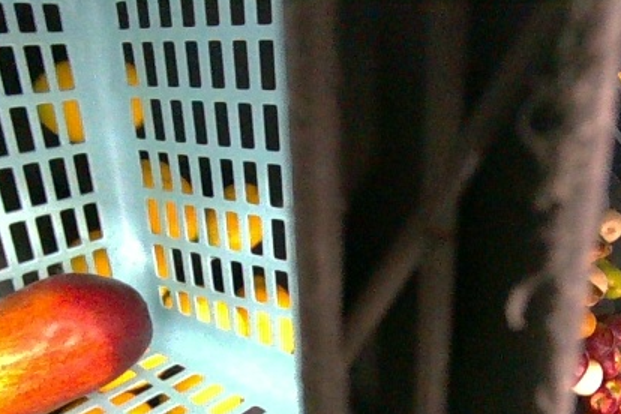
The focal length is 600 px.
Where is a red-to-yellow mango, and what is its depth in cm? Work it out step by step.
Position in the image: (27, 350)
Opposite edges: (3, 298), (51, 408)
Size in the image = √((51 − 3)² + (408 − 298)²) = 120 px
Actual size ≈ 5.4 cm
Depth = focal length × actual size / size in the image = 600 × 5.4 / 120 = 27.0 cm
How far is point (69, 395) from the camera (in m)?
0.277
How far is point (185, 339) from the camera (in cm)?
34.5
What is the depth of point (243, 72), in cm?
26.9
